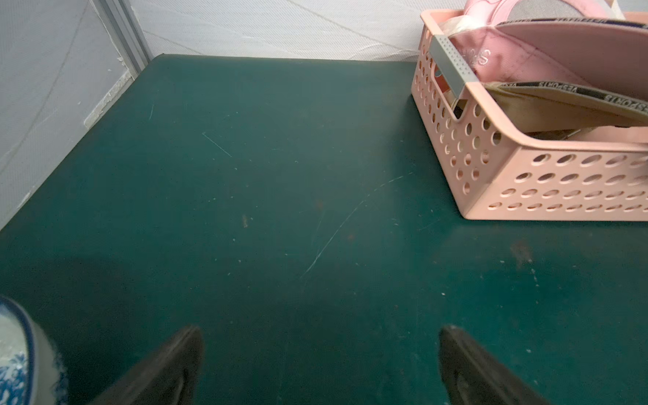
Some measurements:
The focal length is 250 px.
What distance separates the surface at <302, 39> from the camera, in centimetres? Digits only. 37.3
How far is it from the surface at <302, 39> over to the surface at <215, 107>, in centimetres? Digits only. 17.7
From the camera, how far is the surface at <200, 385>, in centimetres? Digits only. 13.7
